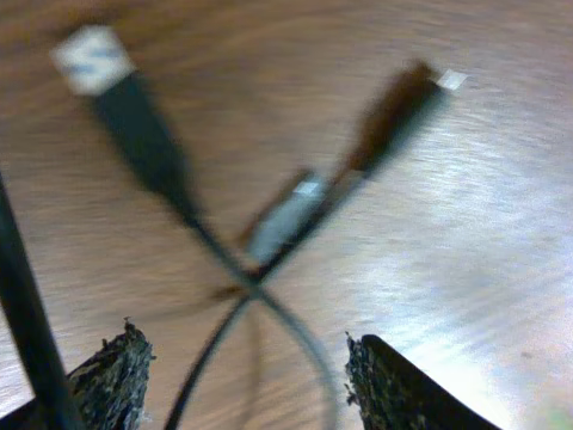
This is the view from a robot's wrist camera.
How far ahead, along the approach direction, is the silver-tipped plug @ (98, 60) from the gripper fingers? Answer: 1.3 inches
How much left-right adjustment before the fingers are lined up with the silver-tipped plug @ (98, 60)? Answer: left: 1.6 inches
